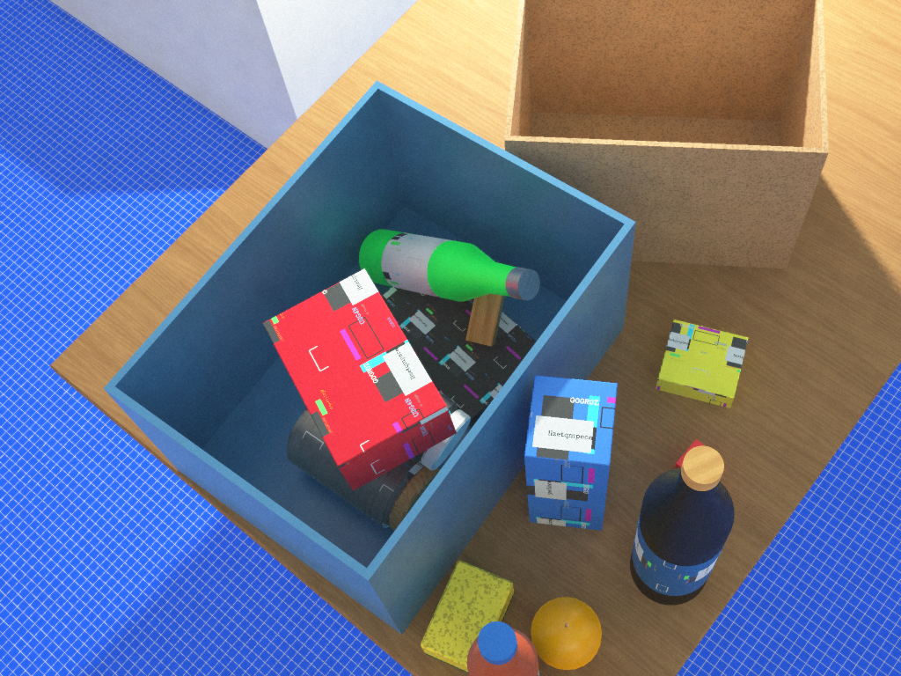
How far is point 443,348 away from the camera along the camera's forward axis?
1216 mm

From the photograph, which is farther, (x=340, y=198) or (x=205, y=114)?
(x=205, y=114)

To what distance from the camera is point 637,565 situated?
1064 millimetres

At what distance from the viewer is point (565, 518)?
1123mm

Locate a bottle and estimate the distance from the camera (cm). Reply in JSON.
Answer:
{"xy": [501, 652], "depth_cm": 87.5}

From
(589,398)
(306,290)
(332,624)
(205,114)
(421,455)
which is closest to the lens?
(589,398)

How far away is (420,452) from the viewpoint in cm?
103.4

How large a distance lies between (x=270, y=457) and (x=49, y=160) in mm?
1424

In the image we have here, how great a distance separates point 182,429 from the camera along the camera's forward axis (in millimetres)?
1159

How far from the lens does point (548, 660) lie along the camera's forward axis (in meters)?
1.055

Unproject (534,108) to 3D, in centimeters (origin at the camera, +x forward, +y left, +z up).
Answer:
(136.2, -10.0, 27.3)

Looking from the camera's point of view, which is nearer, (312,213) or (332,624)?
(312,213)

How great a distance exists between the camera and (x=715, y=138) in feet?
4.362

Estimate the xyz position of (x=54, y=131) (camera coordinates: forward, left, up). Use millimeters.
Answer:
(2408, 832, 434)

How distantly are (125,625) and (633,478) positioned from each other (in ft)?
3.686

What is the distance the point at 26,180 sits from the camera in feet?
7.740

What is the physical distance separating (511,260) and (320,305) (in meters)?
0.287

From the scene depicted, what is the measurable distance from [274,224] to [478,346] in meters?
0.258
